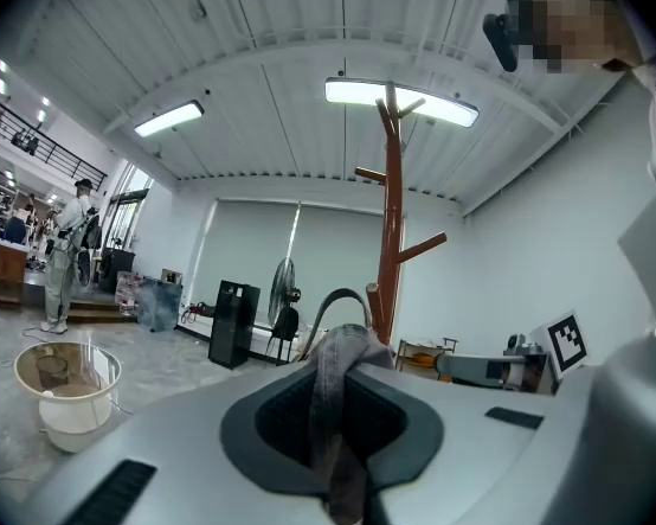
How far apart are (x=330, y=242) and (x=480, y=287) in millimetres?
2341

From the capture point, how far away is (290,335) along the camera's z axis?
235.5 centimetres

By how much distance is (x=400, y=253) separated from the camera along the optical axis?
0.29 metres

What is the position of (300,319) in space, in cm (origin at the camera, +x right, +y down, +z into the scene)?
(-42.1, 86.0, 259.3)

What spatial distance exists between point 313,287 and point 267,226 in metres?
1.32

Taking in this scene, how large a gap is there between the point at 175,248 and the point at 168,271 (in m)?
0.47

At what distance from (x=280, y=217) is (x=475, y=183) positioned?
3080mm

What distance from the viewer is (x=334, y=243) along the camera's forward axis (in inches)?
111.78

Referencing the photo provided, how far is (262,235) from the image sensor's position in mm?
2934

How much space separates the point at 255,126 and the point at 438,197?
2.86m

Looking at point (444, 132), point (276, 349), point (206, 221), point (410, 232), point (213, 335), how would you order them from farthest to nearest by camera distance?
point (206, 221)
point (410, 232)
point (276, 349)
point (213, 335)
point (444, 132)

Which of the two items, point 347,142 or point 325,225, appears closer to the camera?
point 347,142

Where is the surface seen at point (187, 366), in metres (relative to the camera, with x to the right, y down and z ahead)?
(-1.561, 1.139, 1.478)

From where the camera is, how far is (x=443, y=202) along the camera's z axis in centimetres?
259.3

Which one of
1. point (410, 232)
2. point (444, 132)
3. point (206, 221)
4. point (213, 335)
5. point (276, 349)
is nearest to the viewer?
point (444, 132)

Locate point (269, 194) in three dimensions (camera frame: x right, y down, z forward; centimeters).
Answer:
(-99.4, -116.5, 289.2)

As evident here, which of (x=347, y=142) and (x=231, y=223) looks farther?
(x=231, y=223)

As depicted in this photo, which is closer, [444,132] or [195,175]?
[444,132]

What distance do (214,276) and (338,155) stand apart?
107.84 inches

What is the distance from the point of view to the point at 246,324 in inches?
82.15

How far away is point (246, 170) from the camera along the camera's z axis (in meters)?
2.74

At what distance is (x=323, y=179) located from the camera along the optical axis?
279.4 cm

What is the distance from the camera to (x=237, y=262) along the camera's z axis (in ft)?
9.29
